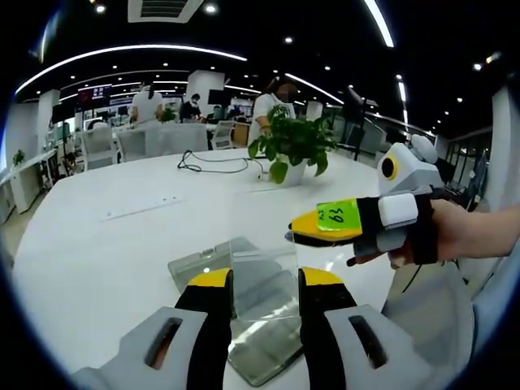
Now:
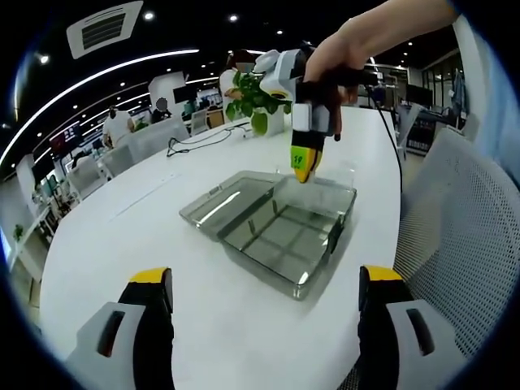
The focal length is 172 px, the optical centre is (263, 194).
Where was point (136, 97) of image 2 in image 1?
[174, 82]
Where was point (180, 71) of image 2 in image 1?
[223, 73]
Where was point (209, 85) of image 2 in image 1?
[245, 96]
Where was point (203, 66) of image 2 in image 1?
[246, 76]
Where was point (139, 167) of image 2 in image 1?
[149, 164]
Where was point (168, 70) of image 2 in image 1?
[212, 68]
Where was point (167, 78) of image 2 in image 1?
[209, 75]
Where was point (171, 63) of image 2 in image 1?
[216, 62]
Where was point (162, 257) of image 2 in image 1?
[143, 298]
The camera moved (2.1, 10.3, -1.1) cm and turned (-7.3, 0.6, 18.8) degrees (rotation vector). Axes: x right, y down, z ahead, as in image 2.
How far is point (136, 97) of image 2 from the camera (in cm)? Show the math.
In image 1: (174, 82)
Lens distortion: too large to triangulate
Depth ≈ 377.3 cm
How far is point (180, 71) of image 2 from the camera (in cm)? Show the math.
In image 1: (223, 73)
Lens distortion: too large to triangulate
Depth ≈ 390.5 cm
